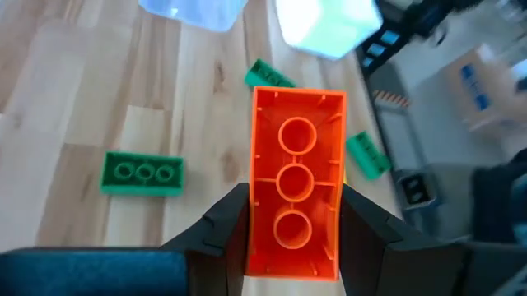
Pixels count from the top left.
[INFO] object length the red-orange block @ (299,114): 6.7 centimeters
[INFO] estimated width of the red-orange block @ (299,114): 3.2 centimeters
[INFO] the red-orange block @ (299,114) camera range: 10.5 centimeters
